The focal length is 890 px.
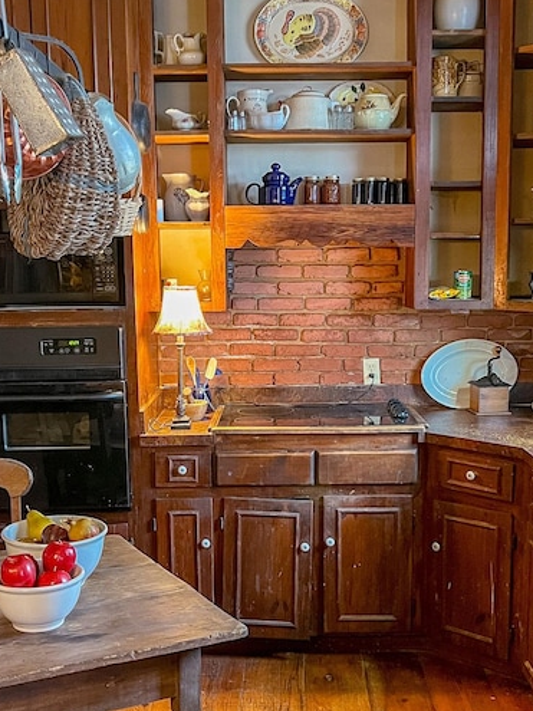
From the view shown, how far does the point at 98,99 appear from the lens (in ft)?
5.95

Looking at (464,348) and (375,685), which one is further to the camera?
(464,348)

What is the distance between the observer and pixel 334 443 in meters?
3.31

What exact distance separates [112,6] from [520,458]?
212 centimetres

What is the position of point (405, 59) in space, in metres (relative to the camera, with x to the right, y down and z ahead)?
(0.55, -1.16, 3.58)

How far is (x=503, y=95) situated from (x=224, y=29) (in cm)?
111

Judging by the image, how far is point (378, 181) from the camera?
353 centimetres

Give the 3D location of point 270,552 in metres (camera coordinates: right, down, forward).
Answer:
(0.02, 0.74, 3.33)

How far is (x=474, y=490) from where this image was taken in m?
3.15

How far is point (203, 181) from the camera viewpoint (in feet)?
12.0

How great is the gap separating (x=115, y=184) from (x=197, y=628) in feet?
3.05

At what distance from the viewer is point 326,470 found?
3.29 m

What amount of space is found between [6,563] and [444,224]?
2.48m

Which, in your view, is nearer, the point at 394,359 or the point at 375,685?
the point at 375,685

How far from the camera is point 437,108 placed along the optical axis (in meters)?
3.61

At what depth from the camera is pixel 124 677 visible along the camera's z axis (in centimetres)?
185

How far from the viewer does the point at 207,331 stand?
3.45 metres

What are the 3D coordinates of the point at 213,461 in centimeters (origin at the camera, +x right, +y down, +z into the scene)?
(-20, 40, 332)

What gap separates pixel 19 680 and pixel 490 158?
2.61 m

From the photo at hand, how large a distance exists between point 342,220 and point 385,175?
38cm
